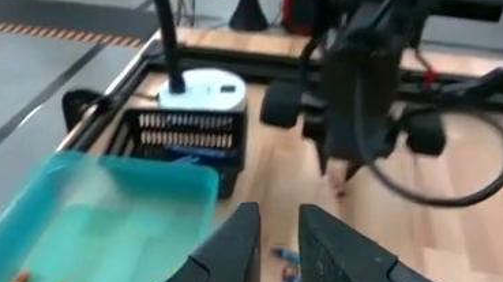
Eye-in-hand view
fingertips to the teal tray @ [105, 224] along approach axis - 31.2 centimetres.
the teal tray side relative to gripper (left/right) - Left.
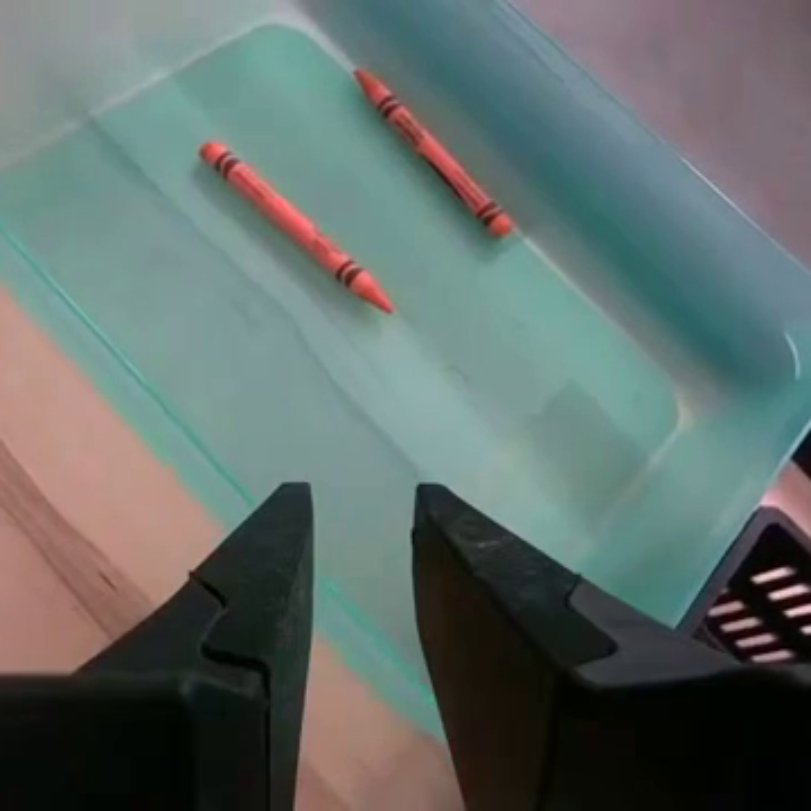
fingertips to the teal tray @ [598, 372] along approach axis - 16.9 centimetres.
the orange crayon @ [228, 165] side relative to gripper (left/right) - Left.
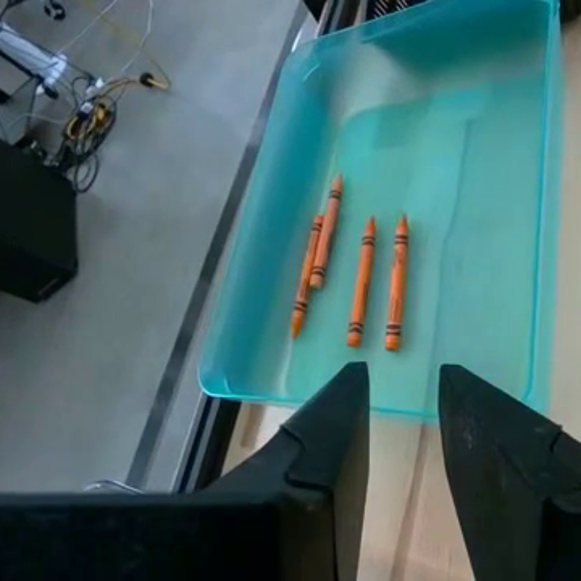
fingertips to the teal tray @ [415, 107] along approach axis - 31.0 centimetres.
the teal tray side relative to gripper (left/right) - Right.
